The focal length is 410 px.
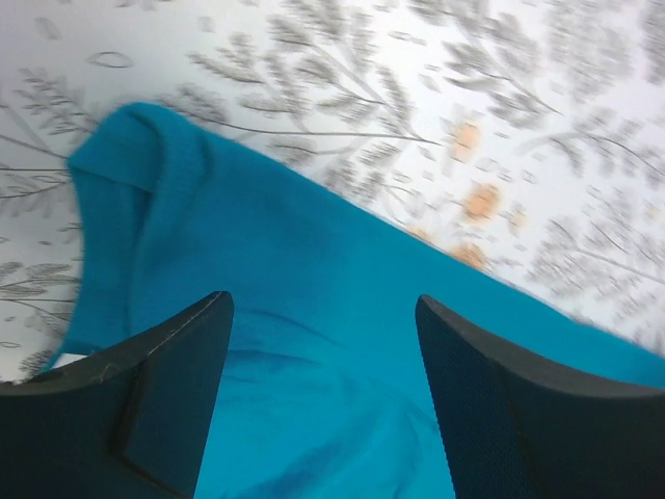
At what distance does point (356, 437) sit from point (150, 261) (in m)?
0.166

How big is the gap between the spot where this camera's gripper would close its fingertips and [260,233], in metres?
0.044

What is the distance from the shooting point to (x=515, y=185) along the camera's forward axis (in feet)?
0.705

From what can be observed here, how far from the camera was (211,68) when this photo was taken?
144 mm

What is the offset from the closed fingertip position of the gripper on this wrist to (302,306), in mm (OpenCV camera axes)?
(-9, 7, 48)

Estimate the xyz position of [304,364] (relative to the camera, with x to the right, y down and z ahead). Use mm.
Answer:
(-10, 58, 213)

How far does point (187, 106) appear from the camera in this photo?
146mm

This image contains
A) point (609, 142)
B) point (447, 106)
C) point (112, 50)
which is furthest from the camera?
point (609, 142)

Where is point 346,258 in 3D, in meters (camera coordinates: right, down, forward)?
(0.011, 0.002, 0.194)

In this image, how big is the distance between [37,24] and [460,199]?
182 mm

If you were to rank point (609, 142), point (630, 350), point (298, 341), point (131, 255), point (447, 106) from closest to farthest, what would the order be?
point (131, 255) → point (447, 106) → point (298, 341) → point (609, 142) → point (630, 350)

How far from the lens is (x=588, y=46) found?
0.639 ft

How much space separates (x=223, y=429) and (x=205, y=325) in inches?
4.62

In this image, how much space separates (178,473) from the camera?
99 mm

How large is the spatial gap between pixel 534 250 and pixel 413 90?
0.423ft

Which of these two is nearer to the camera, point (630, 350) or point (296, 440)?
point (296, 440)

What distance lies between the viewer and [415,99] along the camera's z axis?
175mm

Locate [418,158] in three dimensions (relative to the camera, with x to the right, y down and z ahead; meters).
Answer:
(0.043, -0.044, 0.188)

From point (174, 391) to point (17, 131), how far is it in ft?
0.340

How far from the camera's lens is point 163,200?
14.8 cm

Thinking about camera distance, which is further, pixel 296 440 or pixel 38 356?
pixel 296 440

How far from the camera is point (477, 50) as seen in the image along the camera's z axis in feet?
0.576

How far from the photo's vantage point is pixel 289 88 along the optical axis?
15.6 centimetres

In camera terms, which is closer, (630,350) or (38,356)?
(38,356)

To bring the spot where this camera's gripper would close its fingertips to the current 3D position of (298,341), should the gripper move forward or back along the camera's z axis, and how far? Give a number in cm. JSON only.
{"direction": "forward", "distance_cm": 5.7}

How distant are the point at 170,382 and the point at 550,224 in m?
0.225

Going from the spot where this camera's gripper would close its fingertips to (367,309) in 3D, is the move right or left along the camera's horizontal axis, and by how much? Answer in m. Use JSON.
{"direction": "right", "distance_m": 0.024}
